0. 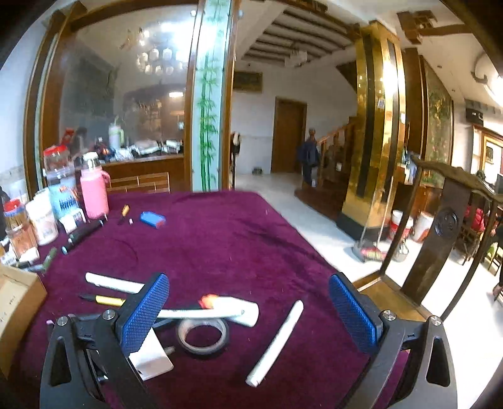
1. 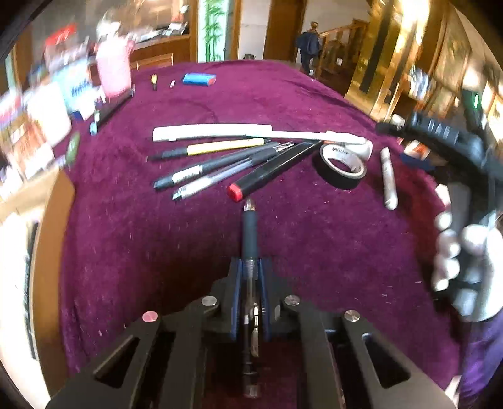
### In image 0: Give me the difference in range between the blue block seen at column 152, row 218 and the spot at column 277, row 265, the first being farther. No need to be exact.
112 millimeters

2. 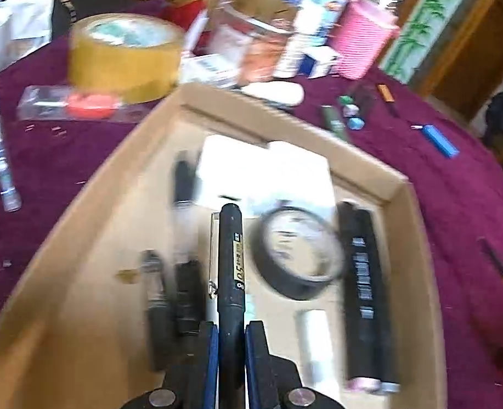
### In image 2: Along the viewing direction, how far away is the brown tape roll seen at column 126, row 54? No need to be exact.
242 millimeters

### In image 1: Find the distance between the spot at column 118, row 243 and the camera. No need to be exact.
130 millimeters

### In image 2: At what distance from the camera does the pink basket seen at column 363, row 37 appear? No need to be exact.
482 millimeters

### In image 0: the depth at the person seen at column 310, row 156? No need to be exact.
2924 millimeters

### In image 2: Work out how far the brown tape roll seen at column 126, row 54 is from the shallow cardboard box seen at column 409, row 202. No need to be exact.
260 millimeters

